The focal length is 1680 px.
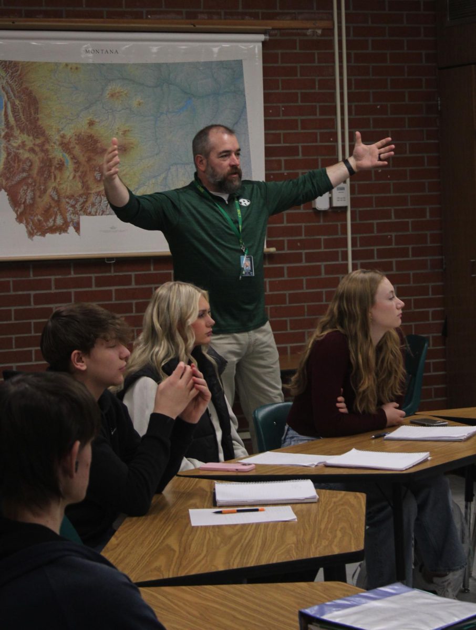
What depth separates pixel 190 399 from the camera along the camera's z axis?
15.0 feet

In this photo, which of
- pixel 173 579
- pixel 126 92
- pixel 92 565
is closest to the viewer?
pixel 92 565

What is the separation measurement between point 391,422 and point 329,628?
3871mm

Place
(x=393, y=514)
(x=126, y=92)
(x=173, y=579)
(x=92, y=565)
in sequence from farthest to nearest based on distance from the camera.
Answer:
(x=126, y=92)
(x=393, y=514)
(x=173, y=579)
(x=92, y=565)

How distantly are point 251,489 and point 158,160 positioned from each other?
537 centimetres

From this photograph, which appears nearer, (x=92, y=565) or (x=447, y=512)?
(x=92, y=565)

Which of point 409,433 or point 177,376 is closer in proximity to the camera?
point 177,376

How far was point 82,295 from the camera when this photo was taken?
953cm

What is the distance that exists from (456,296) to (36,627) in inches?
333

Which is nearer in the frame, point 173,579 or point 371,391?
point 173,579

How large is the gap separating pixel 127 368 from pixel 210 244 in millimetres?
2558

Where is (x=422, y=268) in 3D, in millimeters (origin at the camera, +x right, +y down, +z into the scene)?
(1173, -295, 10681)

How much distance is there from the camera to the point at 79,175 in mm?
9447

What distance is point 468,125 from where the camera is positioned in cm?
1009

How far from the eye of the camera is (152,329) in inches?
234

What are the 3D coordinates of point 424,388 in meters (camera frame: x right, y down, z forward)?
(1.19, 0.47, 10.74)

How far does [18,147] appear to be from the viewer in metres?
9.26

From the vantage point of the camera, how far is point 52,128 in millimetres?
9370

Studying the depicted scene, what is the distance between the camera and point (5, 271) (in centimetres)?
932

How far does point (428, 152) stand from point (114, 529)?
6630 millimetres

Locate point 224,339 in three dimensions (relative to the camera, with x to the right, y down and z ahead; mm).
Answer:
(-67, 121, 8360)

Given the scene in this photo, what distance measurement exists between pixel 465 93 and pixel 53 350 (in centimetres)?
613

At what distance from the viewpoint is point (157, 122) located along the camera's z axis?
968 centimetres
